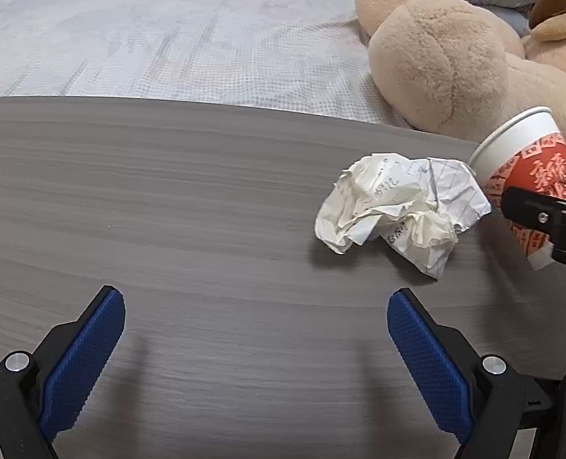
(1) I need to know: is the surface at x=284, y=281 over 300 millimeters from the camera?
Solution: No
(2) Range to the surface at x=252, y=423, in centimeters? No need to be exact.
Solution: Roughly 13 centimeters
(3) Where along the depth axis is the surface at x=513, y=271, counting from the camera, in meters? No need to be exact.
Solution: Roughly 0.19 meters
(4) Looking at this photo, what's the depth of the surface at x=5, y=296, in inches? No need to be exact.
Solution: Roughly 5 inches
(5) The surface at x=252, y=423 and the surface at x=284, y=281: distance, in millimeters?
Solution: Roughly 70 millimeters
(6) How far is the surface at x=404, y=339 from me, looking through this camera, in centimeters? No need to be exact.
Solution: Roughly 11 centimeters
